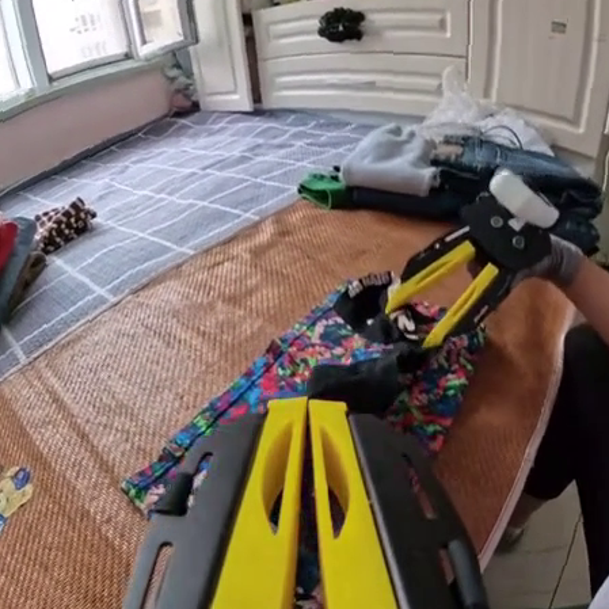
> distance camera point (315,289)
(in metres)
~0.944 metres.
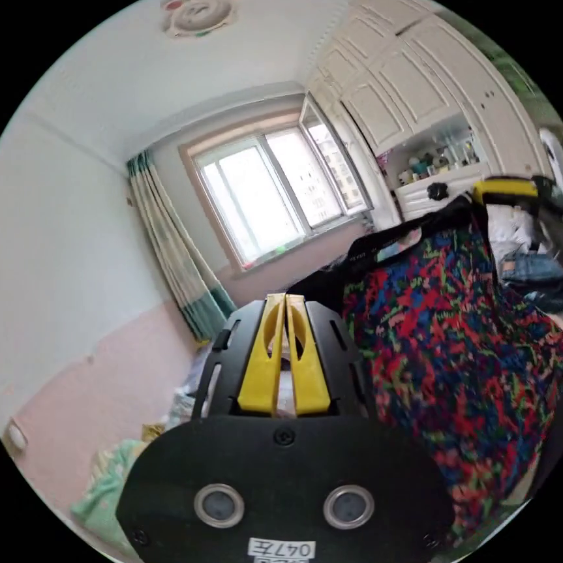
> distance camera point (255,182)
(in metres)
~3.209 metres.
